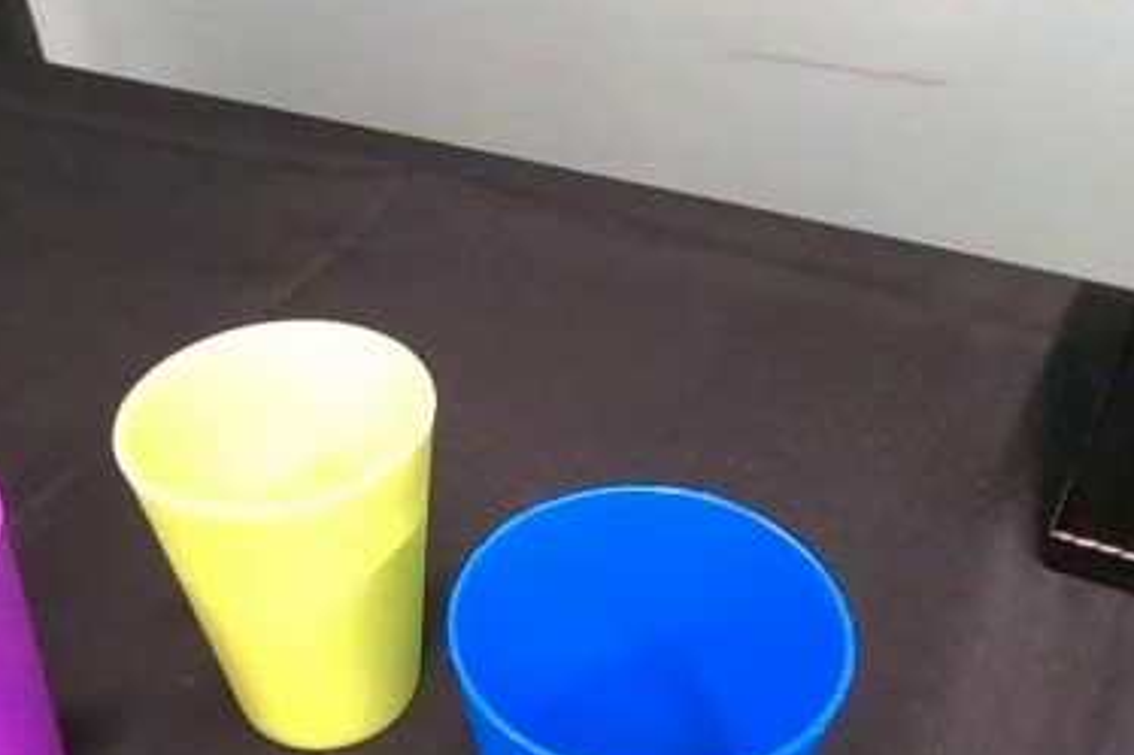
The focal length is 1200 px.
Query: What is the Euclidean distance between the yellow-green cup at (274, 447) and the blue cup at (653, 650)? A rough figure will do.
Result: Around 10 cm.
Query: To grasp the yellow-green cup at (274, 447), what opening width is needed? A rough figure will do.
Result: Around 5 cm.
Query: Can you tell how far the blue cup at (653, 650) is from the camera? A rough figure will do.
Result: Around 23 cm.
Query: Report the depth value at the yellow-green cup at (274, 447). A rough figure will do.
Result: Around 27 cm.
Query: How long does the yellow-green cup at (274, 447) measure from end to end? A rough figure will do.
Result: Around 9 cm.
